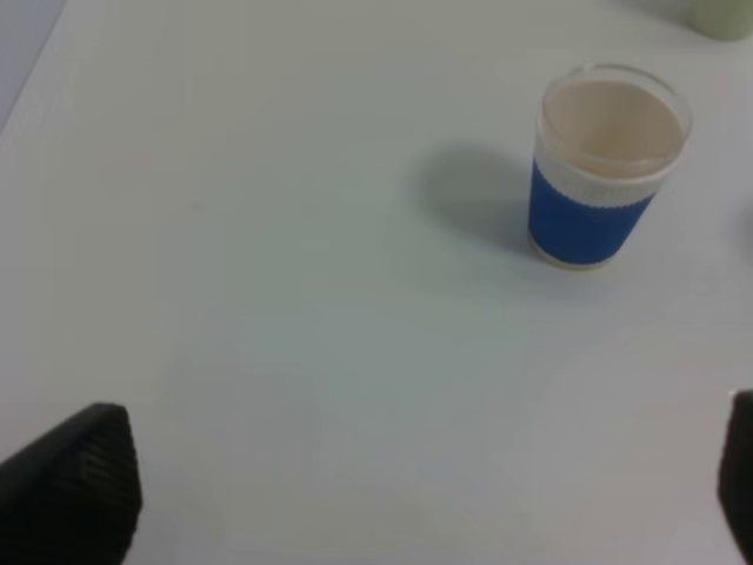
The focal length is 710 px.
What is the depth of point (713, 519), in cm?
31.5
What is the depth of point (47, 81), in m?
0.489
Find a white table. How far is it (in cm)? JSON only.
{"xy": [294, 294], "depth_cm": 38.6}
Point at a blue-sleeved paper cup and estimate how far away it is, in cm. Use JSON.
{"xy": [602, 177], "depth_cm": 32.3}
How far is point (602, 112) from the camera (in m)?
0.353
